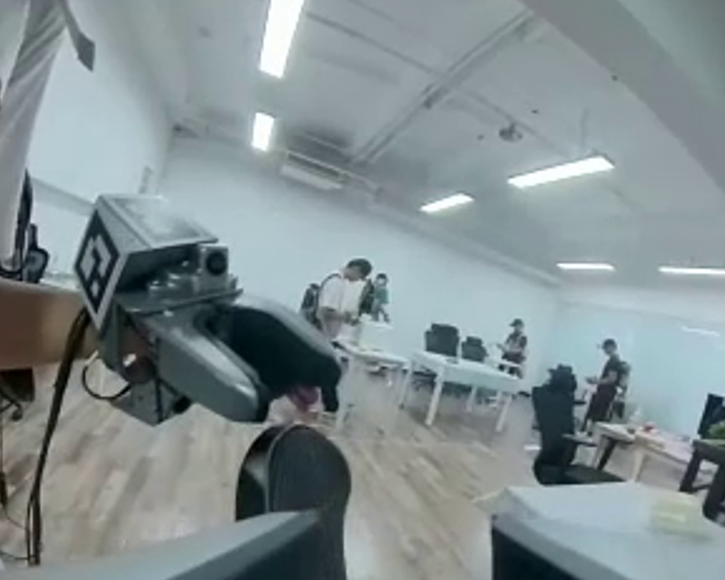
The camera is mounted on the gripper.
With the surface at 84,408 set to zero depth, the surface at 698,214 sits at 164 cm.
Of the pair the surface at 525,423 and the surface at 349,518, the one farther out is the surface at 525,423.
The z-distance from the camera to the surface at 222,156 is 563 cm.
The depth at the surface at 390,232 is 610 cm.
A straight line from the surface at 349,518 to the surface at 222,156 would be 541 cm long.
